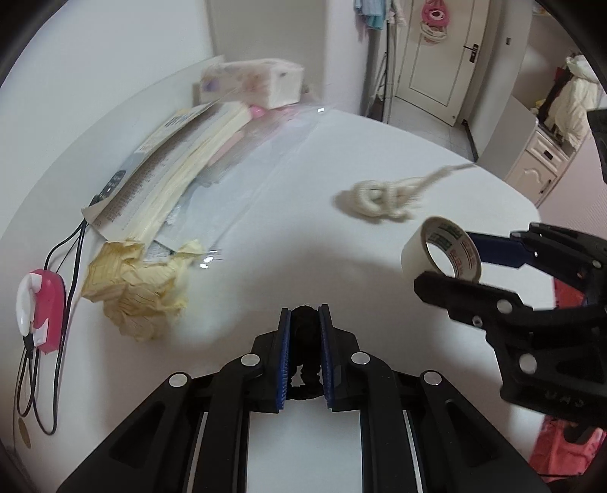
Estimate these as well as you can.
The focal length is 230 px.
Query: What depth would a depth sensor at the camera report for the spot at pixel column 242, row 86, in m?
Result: 0.227 meters
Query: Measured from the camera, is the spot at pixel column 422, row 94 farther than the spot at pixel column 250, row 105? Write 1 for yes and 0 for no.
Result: 1
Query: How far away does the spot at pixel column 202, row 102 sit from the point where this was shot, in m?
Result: 0.261 meters
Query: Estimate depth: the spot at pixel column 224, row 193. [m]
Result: 0.213 meters
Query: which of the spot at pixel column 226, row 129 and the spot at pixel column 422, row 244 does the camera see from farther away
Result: the spot at pixel column 226, row 129
